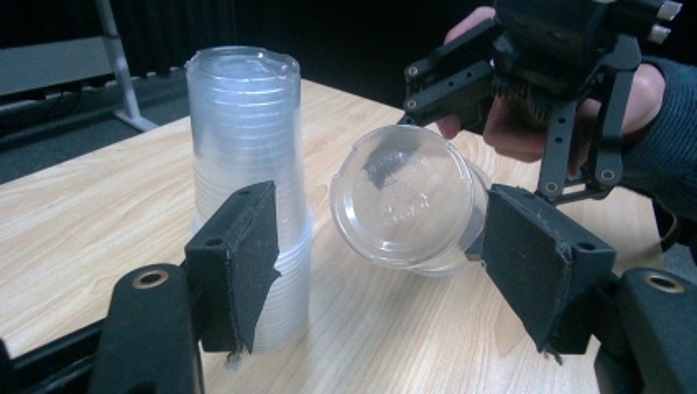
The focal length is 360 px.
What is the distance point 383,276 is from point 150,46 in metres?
2.293

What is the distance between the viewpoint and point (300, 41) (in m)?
1.355

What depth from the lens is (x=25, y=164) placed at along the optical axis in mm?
1339

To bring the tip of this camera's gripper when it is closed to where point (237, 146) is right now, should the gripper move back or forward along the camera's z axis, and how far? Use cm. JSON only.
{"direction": "forward", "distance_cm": 4.7}

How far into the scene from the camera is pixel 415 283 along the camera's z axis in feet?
1.006

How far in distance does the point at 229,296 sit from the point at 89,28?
2.071 m

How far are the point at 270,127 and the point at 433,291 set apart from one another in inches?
8.21

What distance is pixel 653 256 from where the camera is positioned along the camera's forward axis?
1.196 ft

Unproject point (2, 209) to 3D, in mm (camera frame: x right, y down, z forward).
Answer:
(-319, 11, 327)

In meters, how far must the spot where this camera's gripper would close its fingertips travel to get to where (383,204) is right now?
0.012

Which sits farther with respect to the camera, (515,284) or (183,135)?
(183,135)

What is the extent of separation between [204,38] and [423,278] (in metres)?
2.502

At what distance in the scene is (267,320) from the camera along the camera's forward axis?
0.222m

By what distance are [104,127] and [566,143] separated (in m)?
1.915

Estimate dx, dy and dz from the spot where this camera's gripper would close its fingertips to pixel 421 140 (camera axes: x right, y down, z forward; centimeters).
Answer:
(1.5, -2.7, 0.9)

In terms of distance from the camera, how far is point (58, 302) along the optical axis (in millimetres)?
256

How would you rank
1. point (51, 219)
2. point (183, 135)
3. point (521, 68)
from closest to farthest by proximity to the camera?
point (521, 68)
point (51, 219)
point (183, 135)

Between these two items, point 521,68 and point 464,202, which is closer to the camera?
point 464,202

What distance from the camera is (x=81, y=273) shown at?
279 millimetres

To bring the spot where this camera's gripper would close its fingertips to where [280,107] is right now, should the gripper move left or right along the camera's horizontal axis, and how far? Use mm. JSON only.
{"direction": "left", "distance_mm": 40}

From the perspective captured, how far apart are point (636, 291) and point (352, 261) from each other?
266 millimetres

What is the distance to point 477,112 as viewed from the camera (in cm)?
20.6

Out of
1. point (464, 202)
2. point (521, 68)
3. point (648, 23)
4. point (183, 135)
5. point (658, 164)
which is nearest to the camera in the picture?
point (464, 202)

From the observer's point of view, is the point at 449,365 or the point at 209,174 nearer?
the point at 209,174

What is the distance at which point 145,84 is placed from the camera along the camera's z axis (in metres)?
2.077

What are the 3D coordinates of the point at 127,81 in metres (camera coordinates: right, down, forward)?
(-0.972, -0.512, 1.557)

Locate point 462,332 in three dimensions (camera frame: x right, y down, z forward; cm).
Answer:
(8.7, 10.3, 27.1)
